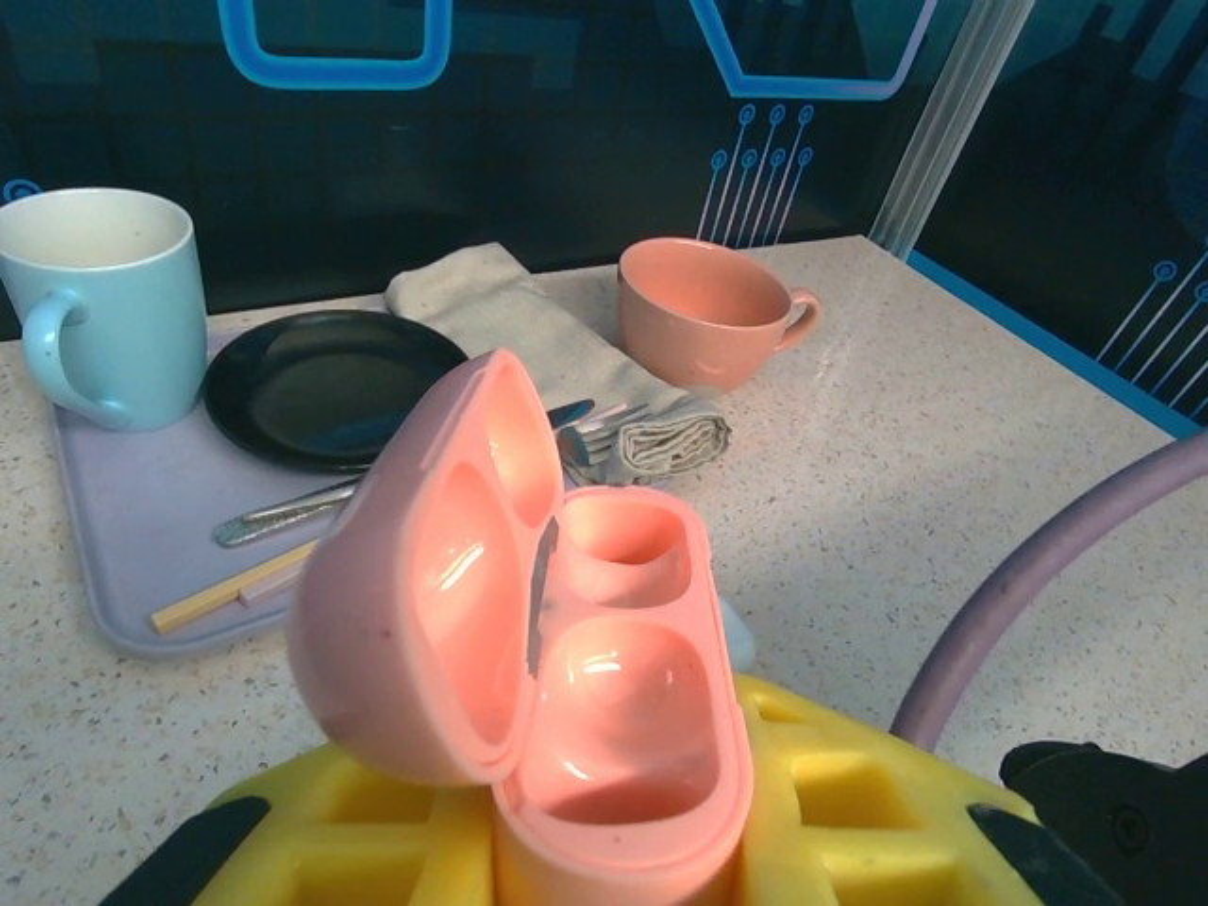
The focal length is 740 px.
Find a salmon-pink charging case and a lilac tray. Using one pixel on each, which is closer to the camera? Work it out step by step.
Salmon-pink charging case: pixel (501, 631), depth ≈ 7.0 cm
Lilac tray: pixel (148, 495), depth ≈ 35.9 cm
Compare the depths: 7.0 < 35.9
Answer: salmon-pink charging case
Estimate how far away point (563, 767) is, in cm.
6.5
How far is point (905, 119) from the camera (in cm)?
74.2
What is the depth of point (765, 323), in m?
0.499
